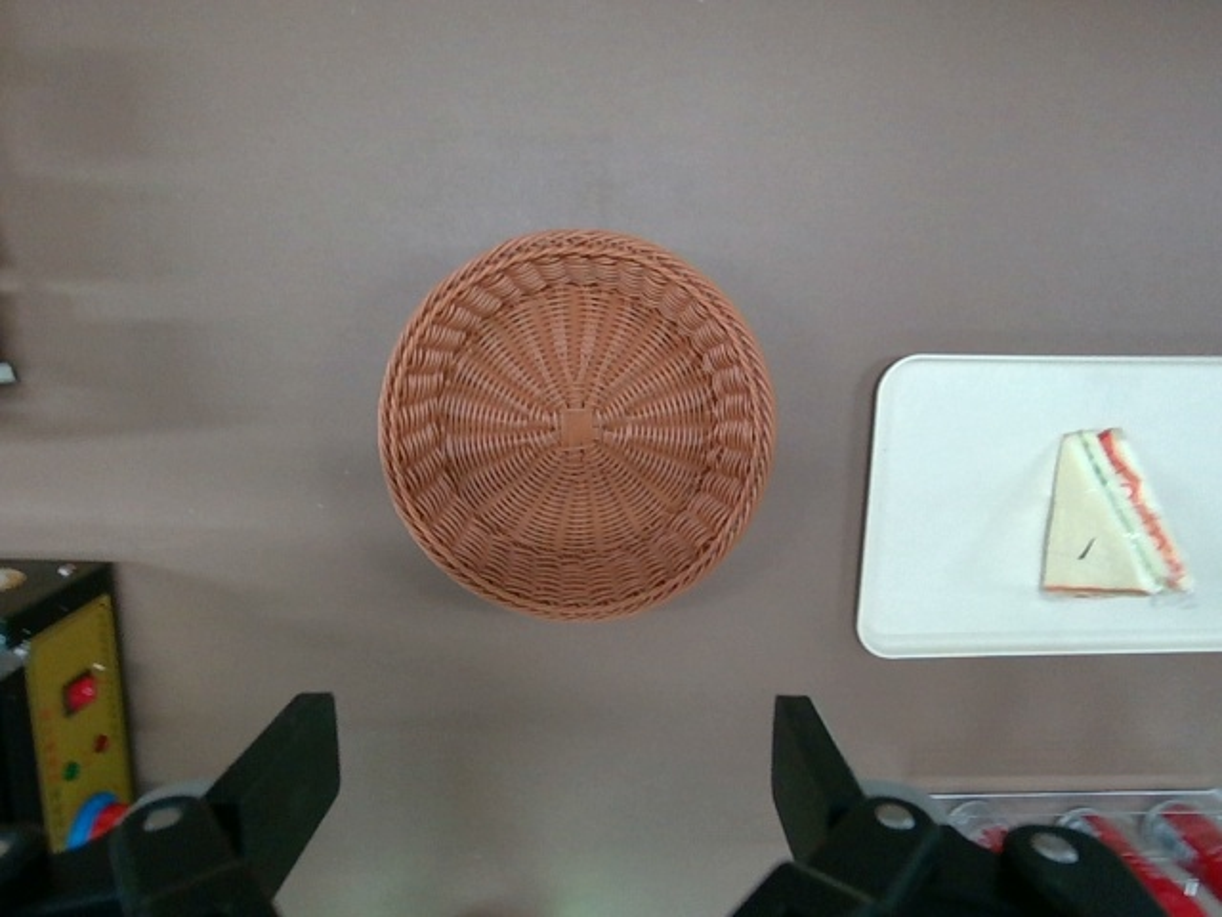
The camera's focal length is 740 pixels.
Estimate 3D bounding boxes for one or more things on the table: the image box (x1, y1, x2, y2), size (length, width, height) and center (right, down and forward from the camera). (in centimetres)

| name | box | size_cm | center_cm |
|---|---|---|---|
| brown wicker basket | [380, 231, 775, 621] | [28.4, 28.3, 5.7] | [-2.6, -2.2, 57.5] |

